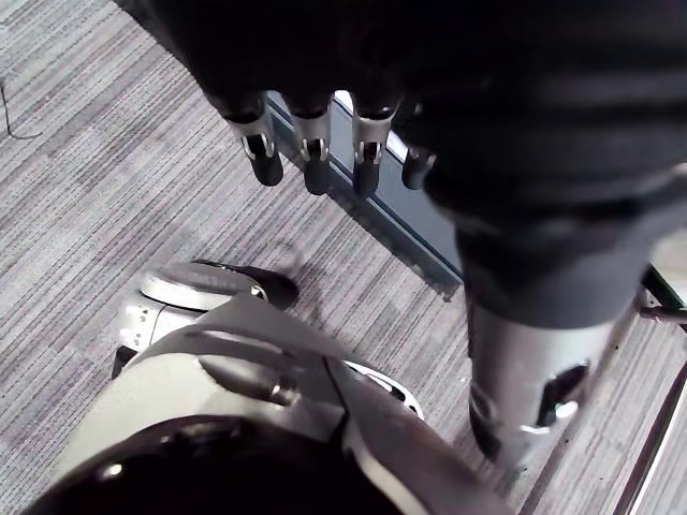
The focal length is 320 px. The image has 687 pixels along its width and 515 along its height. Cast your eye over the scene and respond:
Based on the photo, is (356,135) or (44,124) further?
(44,124)

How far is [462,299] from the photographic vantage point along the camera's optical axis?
0.62 m

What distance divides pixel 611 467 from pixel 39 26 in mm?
1320

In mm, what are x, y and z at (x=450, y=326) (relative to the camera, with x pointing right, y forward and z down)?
(183, 608, 112)

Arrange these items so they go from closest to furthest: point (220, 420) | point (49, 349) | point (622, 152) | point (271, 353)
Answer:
1. point (622, 152)
2. point (220, 420)
3. point (271, 353)
4. point (49, 349)

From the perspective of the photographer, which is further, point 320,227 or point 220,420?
point 320,227

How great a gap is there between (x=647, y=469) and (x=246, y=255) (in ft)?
2.49

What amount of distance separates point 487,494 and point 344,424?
0.07 m

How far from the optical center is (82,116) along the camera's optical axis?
20.12 inches

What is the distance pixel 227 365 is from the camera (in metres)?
0.13

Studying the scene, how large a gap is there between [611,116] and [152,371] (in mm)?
159

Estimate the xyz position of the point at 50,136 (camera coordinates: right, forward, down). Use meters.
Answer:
(-0.466, 0.499, -0.201)

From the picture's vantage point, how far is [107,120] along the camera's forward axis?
1.705ft

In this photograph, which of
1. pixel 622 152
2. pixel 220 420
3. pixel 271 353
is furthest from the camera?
pixel 271 353

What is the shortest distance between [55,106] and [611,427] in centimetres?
117.8

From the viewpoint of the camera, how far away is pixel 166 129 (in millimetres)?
539

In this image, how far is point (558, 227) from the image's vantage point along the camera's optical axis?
0.199 ft

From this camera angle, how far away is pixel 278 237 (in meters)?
0.57

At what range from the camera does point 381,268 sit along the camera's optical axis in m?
0.59

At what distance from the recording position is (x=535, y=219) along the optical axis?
6.1cm

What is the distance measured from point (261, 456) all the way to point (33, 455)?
0.61m

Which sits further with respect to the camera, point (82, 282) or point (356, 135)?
point (82, 282)

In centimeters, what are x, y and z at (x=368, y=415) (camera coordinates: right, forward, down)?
(0.6, 11.4, 5.2)
